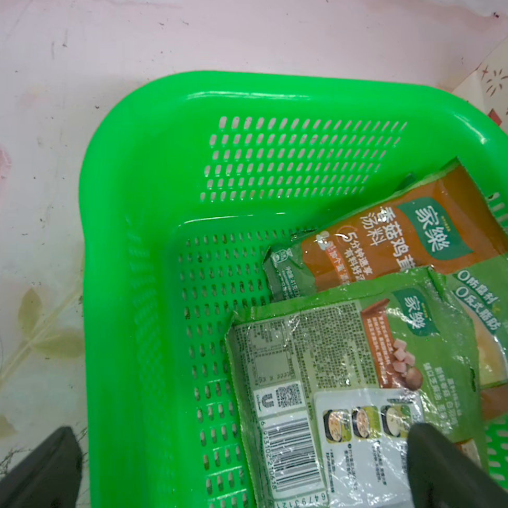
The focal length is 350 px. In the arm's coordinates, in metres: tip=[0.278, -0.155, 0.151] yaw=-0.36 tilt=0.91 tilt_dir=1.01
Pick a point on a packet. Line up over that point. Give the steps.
Packet: at (353, 361)
Spot straight below the gripper: (189, 427)
Offset right in the image: about 0.094 m
Offset up in the image: about 0.034 m
Image right, in the arm's axes = (cos(yaw), sin(yaw)) = (cos(-0.36), sin(-0.36)) = (0.936, -0.352)
Image up, in the arm's axes = (-sin(yaw), cos(yaw)) = (0.352, 0.936)
Move = offset right * image right + offset up * image up = 0.094 * (0.936, -0.352) + 0.034 * (0.352, 0.936) = (0.100, -0.001) m
New position = tip + move = (0.278, -0.155) + (0.100, -0.001) = (0.378, -0.156) m
Length of the move = sqrt(0.100^2 + (-0.001)^2) = 0.100 m
Already lined up (within 0.02 m)? 0.100 >= 0.02, so no
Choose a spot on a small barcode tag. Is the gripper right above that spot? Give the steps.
Small barcode tag: at (290, 451)
Spot straight below the gripper: (189, 427)
Offset right in the image: about 0.058 m
Offset up in the image: about -0.011 m
Image right, in the arm's axes = (cos(yaw), sin(yaw)) = (cos(-0.36), sin(-0.36)) = (0.936, -0.352)
Image up, in the arm's axes = (-sin(yaw), cos(yaw)) = (0.352, 0.936)
Move = offset right * image right + offset up * image up = 0.058 * (0.936, -0.352) + (-0.011) * (0.352, 0.936) = (0.050, -0.031) m
New position = tip + move = (0.278, -0.155) + (0.050, -0.031) = (0.328, -0.186) m
Length of the move = sqrt(0.050^2 + (-0.031)^2) = 0.059 m
Lined up (within 0.02 m)? 0.059 >= 0.02, so no
